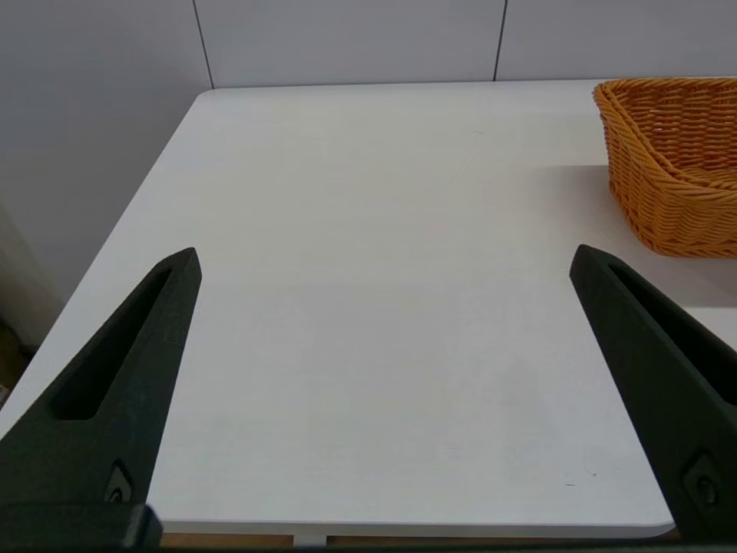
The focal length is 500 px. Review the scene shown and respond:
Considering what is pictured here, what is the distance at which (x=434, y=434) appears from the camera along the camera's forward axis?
0.304 m

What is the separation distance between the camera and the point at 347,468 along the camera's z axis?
0.288 meters

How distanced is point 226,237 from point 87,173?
46.0 centimetres

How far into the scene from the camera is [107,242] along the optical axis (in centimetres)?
43.6

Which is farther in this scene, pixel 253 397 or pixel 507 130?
pixel 507 130

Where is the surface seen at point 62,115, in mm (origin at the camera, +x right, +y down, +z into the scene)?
(-438, -229, 694)

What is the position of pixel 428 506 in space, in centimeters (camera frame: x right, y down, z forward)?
(3.3, 12.8, 27.3)

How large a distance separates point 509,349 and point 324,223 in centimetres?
20.4

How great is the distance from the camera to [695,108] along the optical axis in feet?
1.576

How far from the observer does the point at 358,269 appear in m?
0.413

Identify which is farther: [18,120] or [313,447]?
[18,120]

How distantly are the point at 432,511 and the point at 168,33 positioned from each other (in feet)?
2.093

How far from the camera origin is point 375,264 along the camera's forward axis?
0.418m

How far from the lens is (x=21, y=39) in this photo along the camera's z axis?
62.4cm

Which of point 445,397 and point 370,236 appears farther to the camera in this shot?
point 370,236

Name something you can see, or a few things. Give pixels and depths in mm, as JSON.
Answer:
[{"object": "basket", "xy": [702, 216], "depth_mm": 376}]

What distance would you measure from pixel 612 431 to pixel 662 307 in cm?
24.4

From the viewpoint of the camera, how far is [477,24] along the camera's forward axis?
643 millimetres
